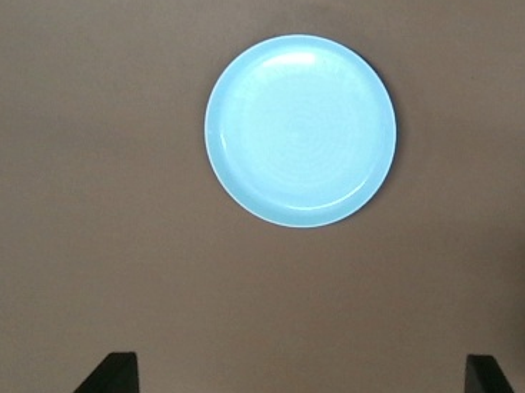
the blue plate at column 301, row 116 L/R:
left
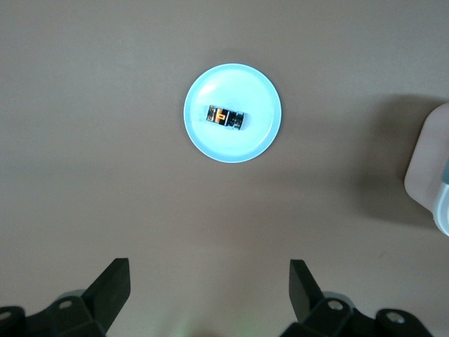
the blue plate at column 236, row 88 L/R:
right
